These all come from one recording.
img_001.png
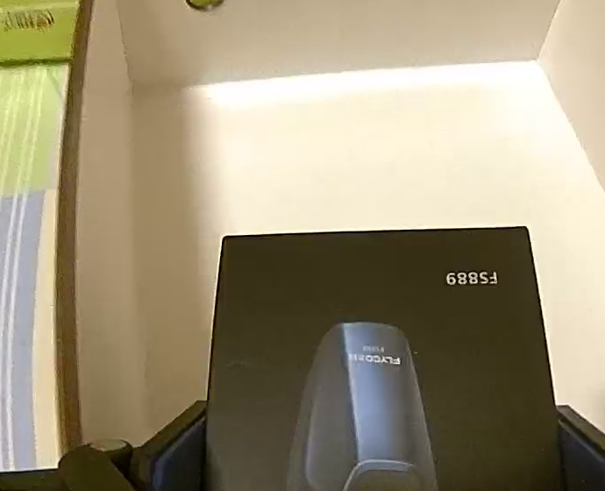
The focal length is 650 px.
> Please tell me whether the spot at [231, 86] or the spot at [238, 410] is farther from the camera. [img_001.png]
The spot at [231, 86]
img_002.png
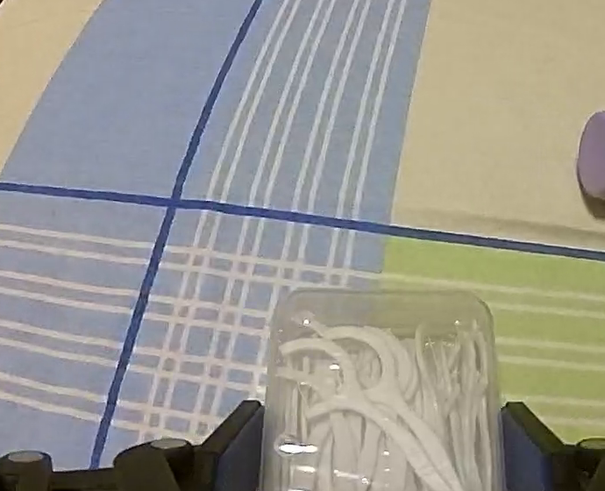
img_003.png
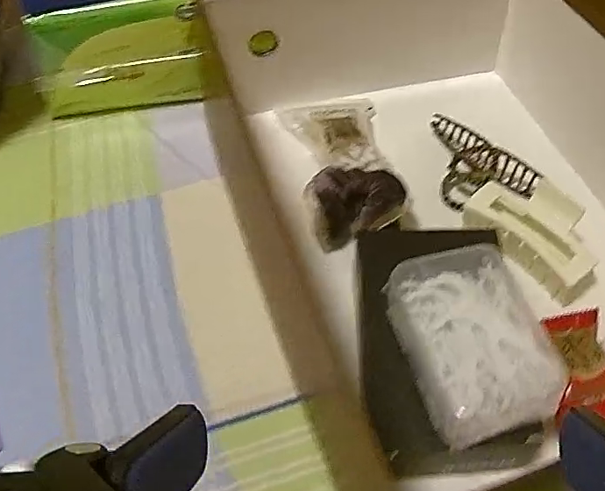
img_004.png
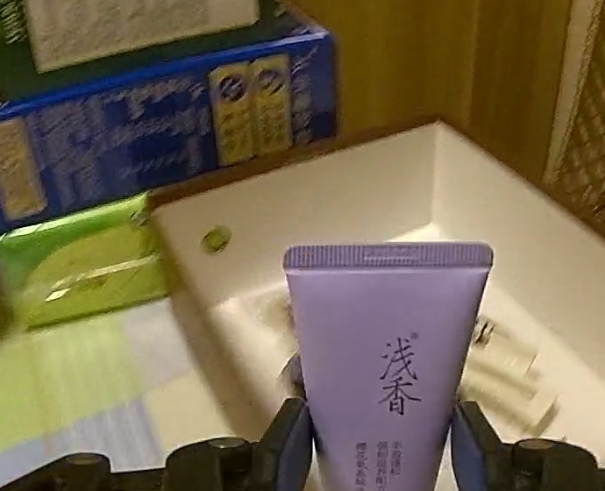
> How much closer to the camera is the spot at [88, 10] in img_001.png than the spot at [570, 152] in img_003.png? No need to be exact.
23 cm
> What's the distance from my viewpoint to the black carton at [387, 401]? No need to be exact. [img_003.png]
Around 28 cm
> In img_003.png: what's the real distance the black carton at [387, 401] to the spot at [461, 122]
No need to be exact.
Around 27 cm
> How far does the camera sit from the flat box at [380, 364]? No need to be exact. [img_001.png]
Around 14 cm
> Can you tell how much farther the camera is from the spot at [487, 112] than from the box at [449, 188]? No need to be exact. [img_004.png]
Around 38 cm
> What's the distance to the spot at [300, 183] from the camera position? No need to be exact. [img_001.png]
Around 31 cm
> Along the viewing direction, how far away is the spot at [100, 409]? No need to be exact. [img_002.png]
Around 18 cm
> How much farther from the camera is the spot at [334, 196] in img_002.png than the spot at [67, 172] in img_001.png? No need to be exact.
4 cm
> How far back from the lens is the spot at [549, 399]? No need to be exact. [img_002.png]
Around 17 cm
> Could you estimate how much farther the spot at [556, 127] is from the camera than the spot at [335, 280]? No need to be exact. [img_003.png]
Around 7 cm
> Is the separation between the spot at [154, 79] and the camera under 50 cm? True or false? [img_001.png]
True
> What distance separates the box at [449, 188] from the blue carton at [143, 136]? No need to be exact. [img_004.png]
Around 25 cm
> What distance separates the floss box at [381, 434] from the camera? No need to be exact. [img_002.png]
Around 13 cm
